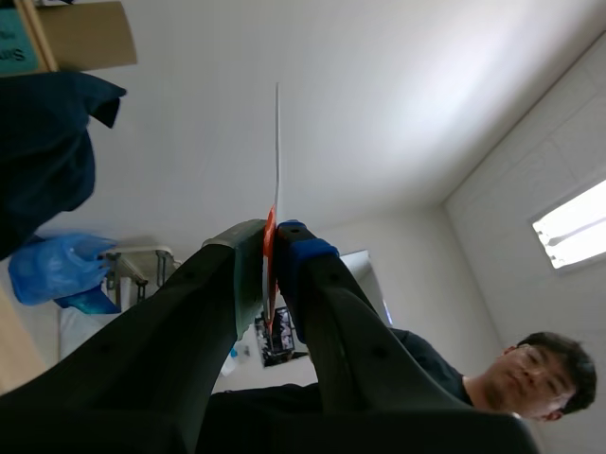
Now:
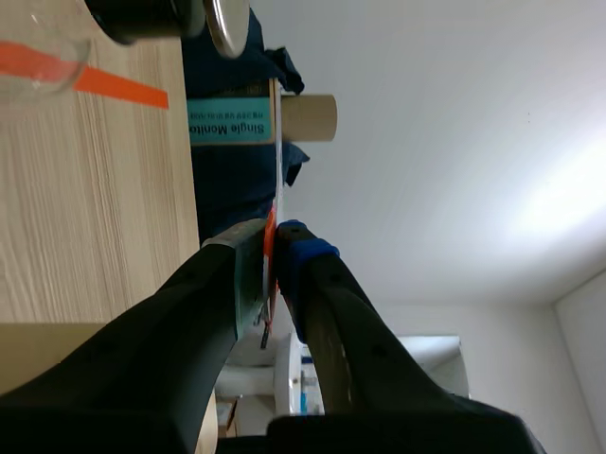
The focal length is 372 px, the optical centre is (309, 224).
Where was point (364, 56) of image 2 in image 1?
out of view
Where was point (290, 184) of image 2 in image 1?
[109, 125]
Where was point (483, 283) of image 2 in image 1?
[379, 197]
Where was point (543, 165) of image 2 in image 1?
[410, 69]
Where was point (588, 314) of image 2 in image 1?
[471, 206]
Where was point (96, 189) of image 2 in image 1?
out of view
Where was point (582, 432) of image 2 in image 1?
[476, 306]
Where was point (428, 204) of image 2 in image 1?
[308, 128]
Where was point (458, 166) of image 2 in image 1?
[328, 82]
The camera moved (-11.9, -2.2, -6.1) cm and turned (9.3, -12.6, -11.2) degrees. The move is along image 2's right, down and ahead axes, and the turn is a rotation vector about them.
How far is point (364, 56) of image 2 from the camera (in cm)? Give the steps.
In image 1: out of view, so can't triangulate
Estimated depth: about 98.1 cm
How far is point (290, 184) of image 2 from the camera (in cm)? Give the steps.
In image 1: (109, 125)
Lens distortion: small
Without the rotation = (109, 125) rotated by (-9.3, 12.6, 11.2) degrees = (223, 168)
Disparity in x = 223 - 290 = -67 px
Pixels from centre = 223 - 309 = -86 px
Depth = (focal length * move right - pixels from centre * move ahead) / disparity = (372 * (-11.9) - (-86) * (-6.1)) / (-67) = (-4426.8 - 524.6) / (-67) = -4951.4 / (-67) = 73.9 cm
